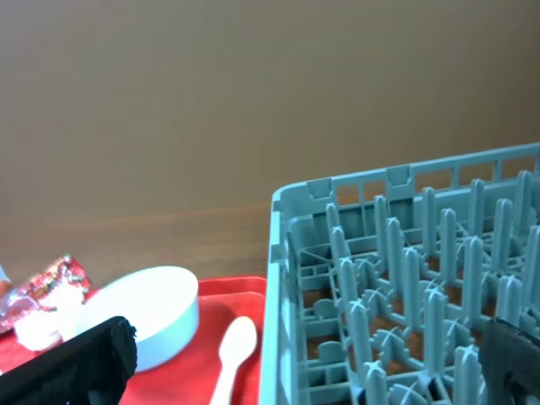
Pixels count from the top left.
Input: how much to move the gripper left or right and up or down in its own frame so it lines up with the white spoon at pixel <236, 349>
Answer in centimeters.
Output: 6.6 left, 19.2 down
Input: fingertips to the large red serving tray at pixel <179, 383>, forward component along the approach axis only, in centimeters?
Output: 15.3
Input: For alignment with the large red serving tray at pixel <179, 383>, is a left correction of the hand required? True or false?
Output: True
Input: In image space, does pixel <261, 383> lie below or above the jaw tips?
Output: Below
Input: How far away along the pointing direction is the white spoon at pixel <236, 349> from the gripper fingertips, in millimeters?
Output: 176
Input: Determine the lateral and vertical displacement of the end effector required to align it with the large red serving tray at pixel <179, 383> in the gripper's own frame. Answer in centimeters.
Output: 11.4 left, 20.9 down
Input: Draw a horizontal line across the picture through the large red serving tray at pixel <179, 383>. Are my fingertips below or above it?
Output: Above
